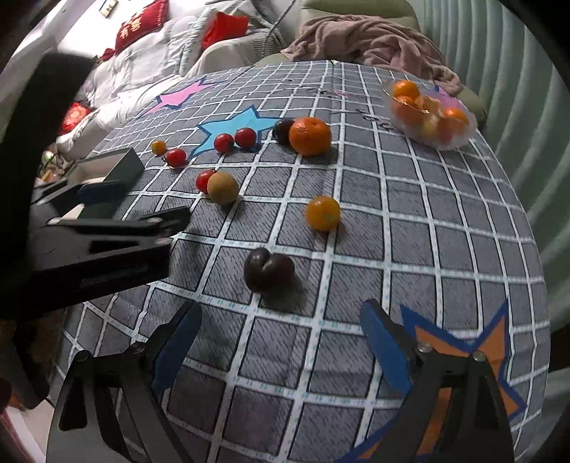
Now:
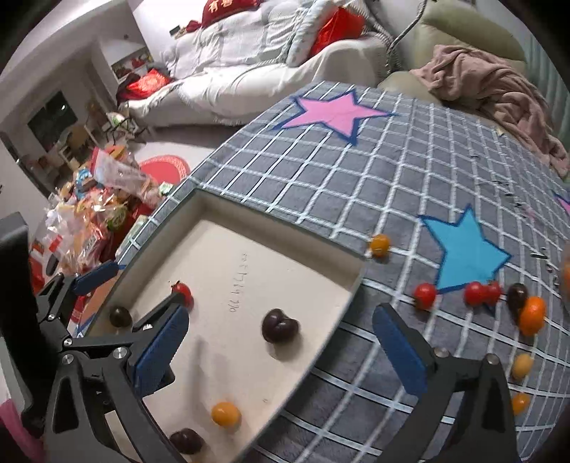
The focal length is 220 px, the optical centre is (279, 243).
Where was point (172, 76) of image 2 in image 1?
[92, 106]
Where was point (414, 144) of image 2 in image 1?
[226, 91]
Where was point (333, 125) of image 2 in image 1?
[172, 103]
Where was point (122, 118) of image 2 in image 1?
[51, 154]
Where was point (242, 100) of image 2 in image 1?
hidden
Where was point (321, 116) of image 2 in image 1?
[168, 101]
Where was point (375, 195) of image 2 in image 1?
[174, 128]
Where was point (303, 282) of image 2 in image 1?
hidden
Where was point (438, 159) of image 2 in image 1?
[240, 92]
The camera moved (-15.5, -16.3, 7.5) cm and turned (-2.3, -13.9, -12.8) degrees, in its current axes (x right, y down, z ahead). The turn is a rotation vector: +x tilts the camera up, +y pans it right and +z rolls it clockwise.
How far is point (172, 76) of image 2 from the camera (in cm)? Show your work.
In image 1: (92, 106)
Lens distortion: too large to triangulate
Depth ≈ 169.4 cm
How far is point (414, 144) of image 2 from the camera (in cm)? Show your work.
In image 1: (226, 91)
Lens distortion: too large to triangulate
Depth ≈ 25.7 cm
